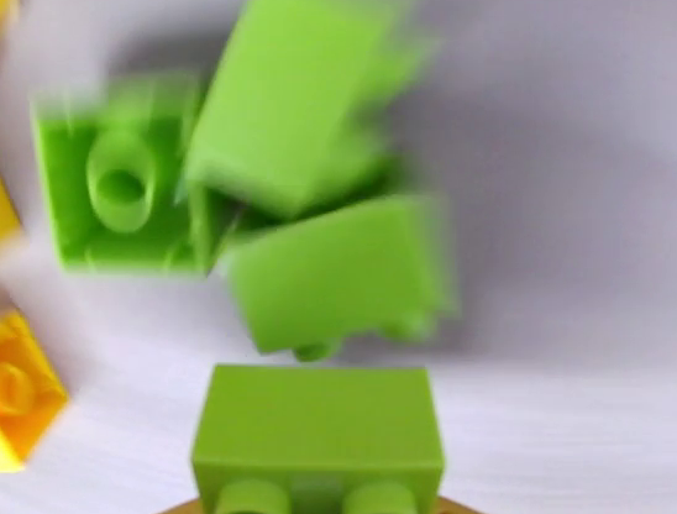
foreground pick, the surface at [381, 137] vs the surface at [325, 166] ... the surface at [325, 166]
range to the surface at [190, 58] ... 9.5cm
point-to-point distance the surface at [381, 137]–the surface at [325, 166] ... 3.1cm
sensor-to-surface at [349, 297] distance ... 7.6cm
distance camera to the surface at [183, 66] ... 9.5cm
estimated depth of the surface at [399, 350] ... 11.6cm
distance camera to the surface at [33, 66] ... 9.6cm
dist the surface at [349, 297] to the surface at [183, 66] ... 5.8cm
